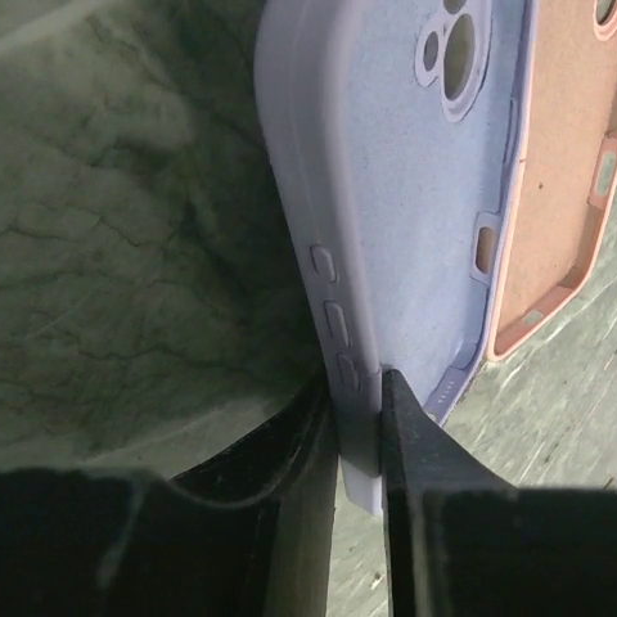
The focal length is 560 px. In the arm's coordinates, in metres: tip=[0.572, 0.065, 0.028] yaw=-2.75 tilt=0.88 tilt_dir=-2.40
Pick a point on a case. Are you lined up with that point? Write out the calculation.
Case: at (392, 77)
Spot straight below the gripper: (337, 361)
Error right in the picture: about 0.004 m
Error up in the picture: about 0.076 m
Picture right, in the arm's axes = (cos(yaw), sin(yaw)) = (cos(-2.75), sin(-2.75)) = (-0.924, -0.382)
Picture up, in the arm's axes = (-sin(yaw), cos(yaw)) = (0.382, -0.924)
Move = error right * picture right + error up * picture up = 0.004 * (-0.924, -0.382) + 0.076 * (0.382, -0.924) = (0.025, -0.072) m
New position = tip + move = (0.572, 0.065) + (0.025, -0.072) = (0.597, -0.007) m
Distance to move = sqrt(0.025^2 + (-0.072)^2) = 0.076 m
Lined up (within 0.02 m)? 0.076 >= 0.02, so no
